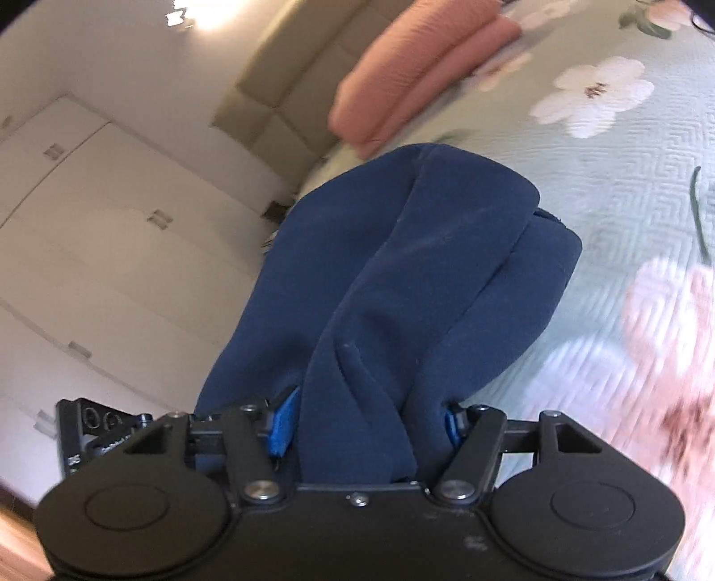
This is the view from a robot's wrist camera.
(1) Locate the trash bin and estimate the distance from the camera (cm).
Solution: The camera can't see the trash bin from here.
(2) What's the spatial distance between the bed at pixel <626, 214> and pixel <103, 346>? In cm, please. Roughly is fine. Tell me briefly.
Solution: approx 177cm
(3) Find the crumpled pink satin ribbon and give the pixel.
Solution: This image doesn't seem to have a crumpled pink satin ribbon in it.
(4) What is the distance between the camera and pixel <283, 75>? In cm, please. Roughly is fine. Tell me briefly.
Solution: Estimated at 117cm.
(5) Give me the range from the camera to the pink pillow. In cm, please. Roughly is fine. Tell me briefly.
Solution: Close to 66cm.
